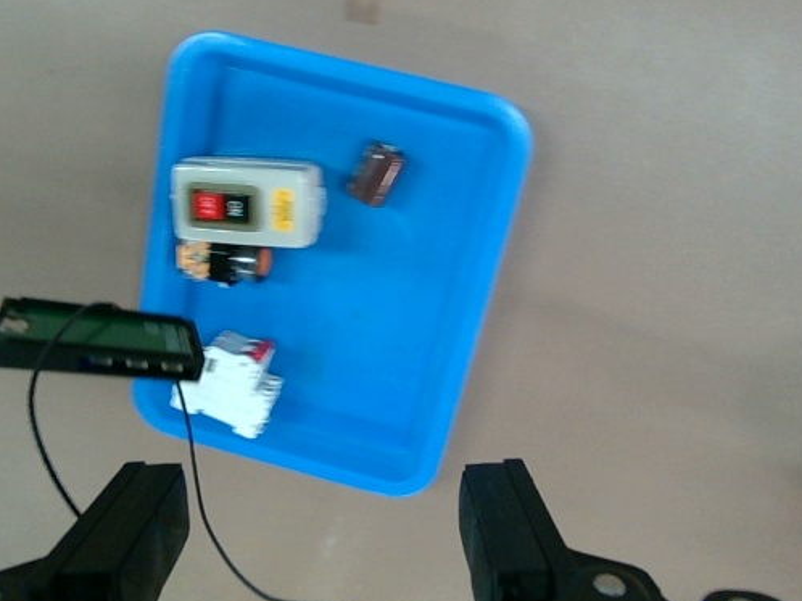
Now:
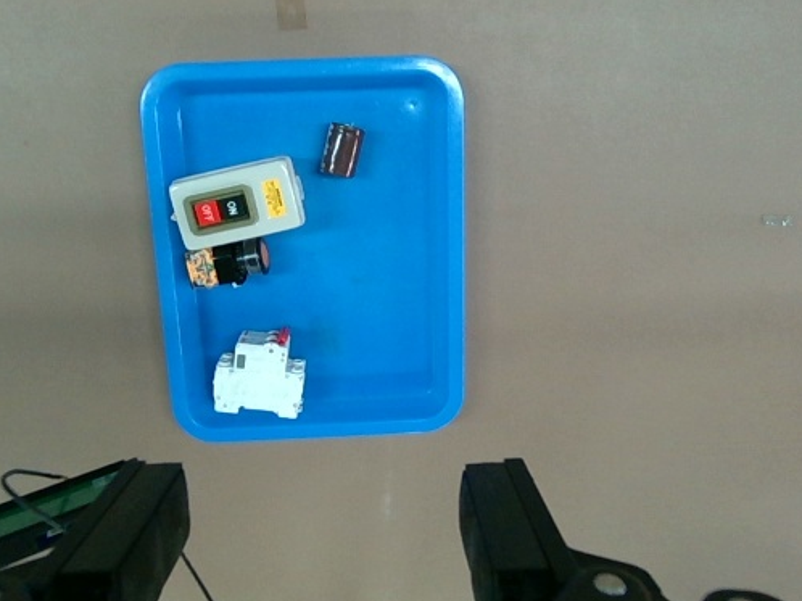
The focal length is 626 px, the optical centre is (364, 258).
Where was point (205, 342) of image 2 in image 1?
hidden
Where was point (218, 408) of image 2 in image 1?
[174, 403]
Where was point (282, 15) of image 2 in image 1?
[352, 3]
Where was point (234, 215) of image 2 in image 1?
[236, 216]
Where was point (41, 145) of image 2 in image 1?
[64, 79]
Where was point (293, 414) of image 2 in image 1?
[251, 434]
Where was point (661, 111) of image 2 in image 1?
[765, 231]
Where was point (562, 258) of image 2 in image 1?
[594, 360]
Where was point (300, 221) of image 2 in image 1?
[306, 242]
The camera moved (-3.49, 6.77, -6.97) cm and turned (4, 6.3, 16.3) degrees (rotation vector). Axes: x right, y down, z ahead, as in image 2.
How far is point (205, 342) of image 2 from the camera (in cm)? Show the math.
Match in image 1: hidden, so can't triangulate
Estimated depth: about 57.6 cm
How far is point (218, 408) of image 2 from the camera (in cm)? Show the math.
Match in image 1: (174, 403)
Lens distortion: small
Without the rotation = (174, 403) rotated by (-4, -6.3, -16.3) degrees = (150, 517)
Disparity in y = 517 - 408 = 109 px
Pixels from centre = 517 - 258 = 259 px
Depth = (focal length * move down - pixels from centre * move ahead) / disparity = (626 * 6.77 - 259 * (-6.97)) / 109 = (4238.02 - (-1805.23)) / 109 = 6043.25 / 109 = 55.4 cm
